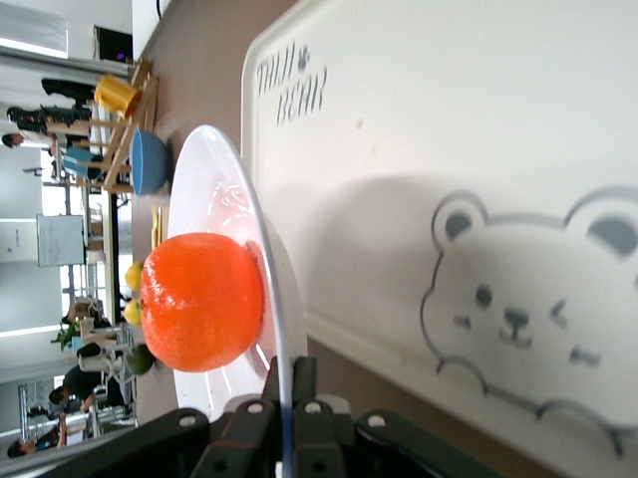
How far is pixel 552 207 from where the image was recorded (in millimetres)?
161

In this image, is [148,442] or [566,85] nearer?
[148,442]

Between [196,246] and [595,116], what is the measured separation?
17.9cm

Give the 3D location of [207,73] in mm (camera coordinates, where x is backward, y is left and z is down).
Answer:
(-547, 162, -239)

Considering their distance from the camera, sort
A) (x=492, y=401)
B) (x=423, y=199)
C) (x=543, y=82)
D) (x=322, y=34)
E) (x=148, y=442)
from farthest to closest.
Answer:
(x=322, y=34) > (x=423, y=199) > (x=492, y=401) > (x=543, y=82) > (x=148, y=442)

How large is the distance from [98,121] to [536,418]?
999mm

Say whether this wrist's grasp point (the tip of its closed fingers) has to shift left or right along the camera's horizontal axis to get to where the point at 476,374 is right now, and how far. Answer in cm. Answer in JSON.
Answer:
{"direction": "right", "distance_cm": 8.9}

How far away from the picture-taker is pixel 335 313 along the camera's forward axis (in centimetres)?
29.7

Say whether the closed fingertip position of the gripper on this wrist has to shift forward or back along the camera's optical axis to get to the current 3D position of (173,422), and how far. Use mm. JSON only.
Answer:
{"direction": "back", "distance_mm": 56}

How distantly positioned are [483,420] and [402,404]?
0.06m

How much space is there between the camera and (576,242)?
153mm

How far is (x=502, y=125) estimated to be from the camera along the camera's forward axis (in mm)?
179

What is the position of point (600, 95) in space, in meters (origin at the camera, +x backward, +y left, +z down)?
(-0.145, -0.106, -0.055)

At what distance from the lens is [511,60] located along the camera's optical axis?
0.17m

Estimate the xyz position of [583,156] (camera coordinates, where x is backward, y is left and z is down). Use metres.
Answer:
(-0.151, -0.103, -0.033)

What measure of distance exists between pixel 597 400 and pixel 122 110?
3.059 ft

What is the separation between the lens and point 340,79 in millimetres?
283

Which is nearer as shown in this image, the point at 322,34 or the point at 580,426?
the point at 580,426

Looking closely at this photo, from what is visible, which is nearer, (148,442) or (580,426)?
(148,442)

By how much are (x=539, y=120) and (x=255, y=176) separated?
0.30 m

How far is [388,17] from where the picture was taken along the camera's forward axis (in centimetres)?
24.0

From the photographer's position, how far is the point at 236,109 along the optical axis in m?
0.46

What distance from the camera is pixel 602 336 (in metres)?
0.15

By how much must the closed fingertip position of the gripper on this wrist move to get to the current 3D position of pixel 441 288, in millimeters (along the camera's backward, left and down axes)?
(-47, -76, -34)

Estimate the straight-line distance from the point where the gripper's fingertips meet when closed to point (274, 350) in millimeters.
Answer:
31

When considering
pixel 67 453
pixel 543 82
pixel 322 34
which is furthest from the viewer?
pixel 67 453

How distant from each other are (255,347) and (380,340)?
89mm
